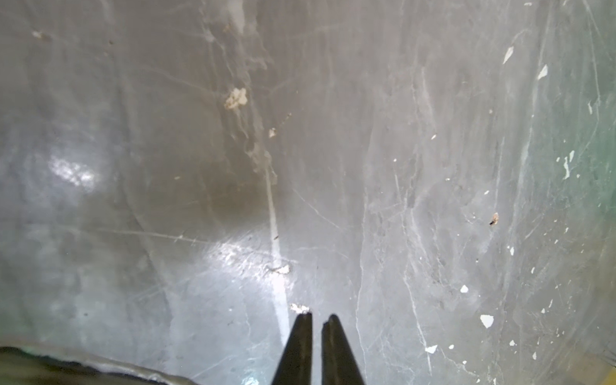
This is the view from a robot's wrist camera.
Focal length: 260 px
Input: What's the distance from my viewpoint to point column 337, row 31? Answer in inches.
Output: 4.4 inches.
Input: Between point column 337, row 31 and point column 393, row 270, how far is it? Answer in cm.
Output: About 13.6 centimeters.
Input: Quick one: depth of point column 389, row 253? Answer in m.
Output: 0.165 meters, roughly.
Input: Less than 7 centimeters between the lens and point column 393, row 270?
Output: no
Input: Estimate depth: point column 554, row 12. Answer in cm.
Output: I'd estimate 16.4 centimeters.
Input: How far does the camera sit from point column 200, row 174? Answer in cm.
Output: It's about 10.7 centimeters away.
